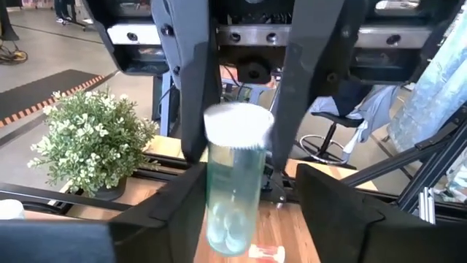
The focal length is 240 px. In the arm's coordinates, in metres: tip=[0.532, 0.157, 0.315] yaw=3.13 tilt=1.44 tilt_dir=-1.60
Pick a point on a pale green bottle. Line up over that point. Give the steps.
Pale green bottle: pixel (233, 182)
Spot straight below the gripper: (256, 174)
Gap right in the picture ≈ -0.010 m
Gap up in the picture ≈ -0.008 m
Picture right, in the arm's axes = (cos(yaw), sin(yaw)) = (cos(3.13), sin(3.13)) = (-1.000, 0.012)
Picture up, in the arm's axes = (-sin(yaw), cos(yaw)) = (-0.012, -1.000)
Move = gap right × picture right + gap up × picture up = -0.010 × (-1.000, 0.012) + (-0.008) × (-0.012, -1.000) = (0.010, 0.008) m
New position = tip + move = (0.532, 0.157) + (0.010, 0.008) = (0.542, 0.165) m
Distance to move = √(0.010² + 0.008²) = 0.013 m
Lined up before the move (within 0.02 m)? 0.013 < 0.02, so yes
